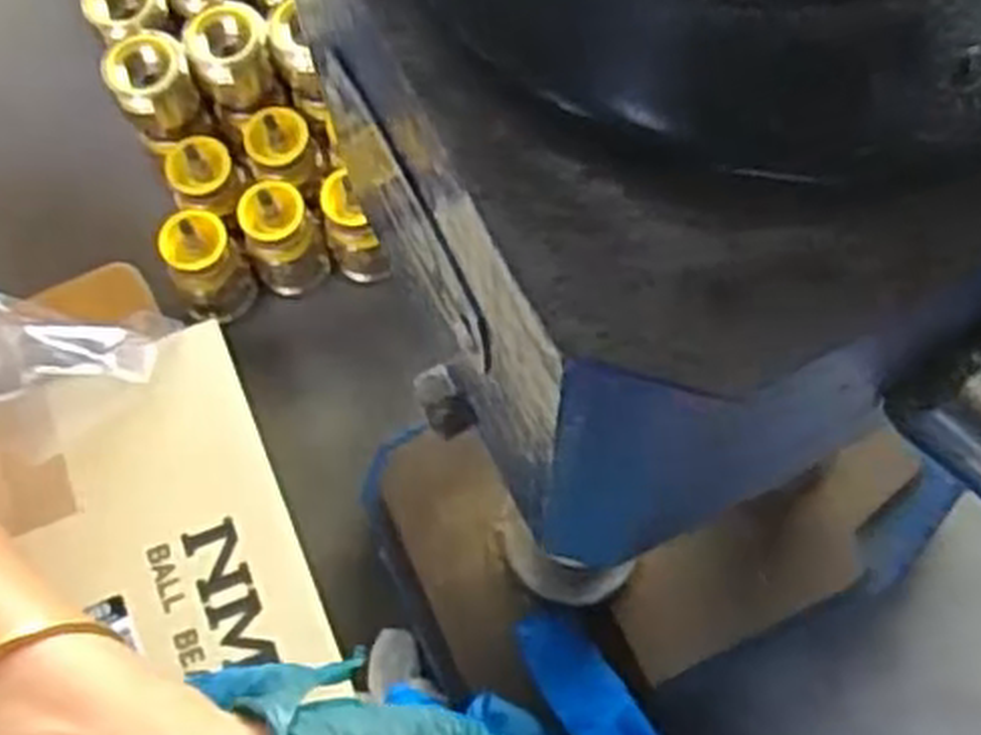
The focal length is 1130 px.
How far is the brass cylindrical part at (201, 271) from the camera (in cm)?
45.4
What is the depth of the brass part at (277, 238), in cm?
45.8
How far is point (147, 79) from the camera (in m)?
0.428
